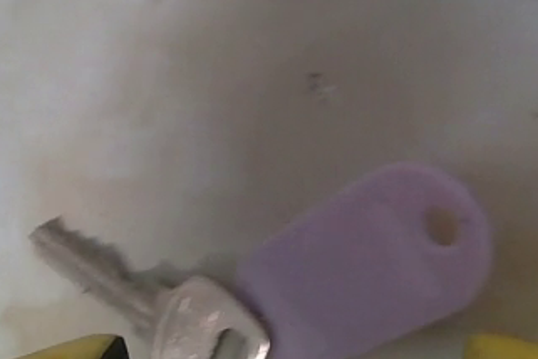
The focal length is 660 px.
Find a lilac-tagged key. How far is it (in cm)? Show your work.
Pixel: (384, 260)
Opposite edges: (334, 196), (400, 336)
Span in pixels = √((400 - 334)² + (336 - 196)²) = 155 px
Real span ≈ 2.4 cm
Depth = focal length · real span / span in pixels = 660 · 2.4 / 155 = 10.2 cm
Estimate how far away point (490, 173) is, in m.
0.10
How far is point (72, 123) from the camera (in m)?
0.13
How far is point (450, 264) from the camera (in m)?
0.09
